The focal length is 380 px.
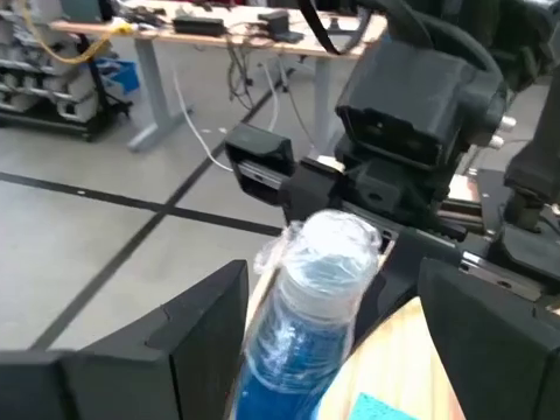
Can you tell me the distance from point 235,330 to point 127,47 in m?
4.118

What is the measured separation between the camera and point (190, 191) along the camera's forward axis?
227.1 centimetres

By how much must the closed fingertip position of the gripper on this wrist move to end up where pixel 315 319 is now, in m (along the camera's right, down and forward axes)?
(-0.005, 0.017, 0.019)

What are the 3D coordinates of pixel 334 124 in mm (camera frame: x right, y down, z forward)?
(394, -618, 2713)

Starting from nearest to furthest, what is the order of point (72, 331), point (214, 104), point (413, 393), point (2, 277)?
point (413, 393), point (72, 331), point (2, 277), point (214, 104)

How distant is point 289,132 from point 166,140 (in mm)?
894

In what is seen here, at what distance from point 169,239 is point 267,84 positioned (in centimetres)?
203.8

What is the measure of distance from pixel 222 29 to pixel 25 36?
131.9 centimetres

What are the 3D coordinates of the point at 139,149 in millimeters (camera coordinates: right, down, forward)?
(-968, -415, 2674)

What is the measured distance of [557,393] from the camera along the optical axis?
0.054 metres

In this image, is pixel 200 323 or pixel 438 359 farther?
pixel 438 359

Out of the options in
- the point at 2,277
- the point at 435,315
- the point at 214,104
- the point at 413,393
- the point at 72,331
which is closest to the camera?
the point at 435,315

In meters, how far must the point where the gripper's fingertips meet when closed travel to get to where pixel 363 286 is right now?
0.019

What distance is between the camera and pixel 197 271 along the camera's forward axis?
1761 millimetres

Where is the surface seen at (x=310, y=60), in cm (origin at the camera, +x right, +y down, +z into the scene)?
(31.4, -150.2, 378.0)

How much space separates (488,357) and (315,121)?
271.0 centimetres

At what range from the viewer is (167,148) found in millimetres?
2683

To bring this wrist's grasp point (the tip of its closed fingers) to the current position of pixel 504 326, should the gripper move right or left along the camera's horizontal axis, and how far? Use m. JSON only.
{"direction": "right", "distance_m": 0.024}

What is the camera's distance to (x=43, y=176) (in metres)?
2.448

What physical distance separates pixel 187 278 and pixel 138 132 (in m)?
1.582

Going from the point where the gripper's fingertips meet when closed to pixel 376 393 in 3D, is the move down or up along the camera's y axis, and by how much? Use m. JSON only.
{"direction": "down", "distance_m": 0.203}

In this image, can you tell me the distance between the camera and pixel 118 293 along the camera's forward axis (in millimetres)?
1680

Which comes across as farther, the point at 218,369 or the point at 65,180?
the point at 65,180

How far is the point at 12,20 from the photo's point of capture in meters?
2.332

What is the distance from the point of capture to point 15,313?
1.627 metres

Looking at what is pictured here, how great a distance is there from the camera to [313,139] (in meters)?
2.711

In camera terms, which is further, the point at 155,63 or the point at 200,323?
the point at 155,63
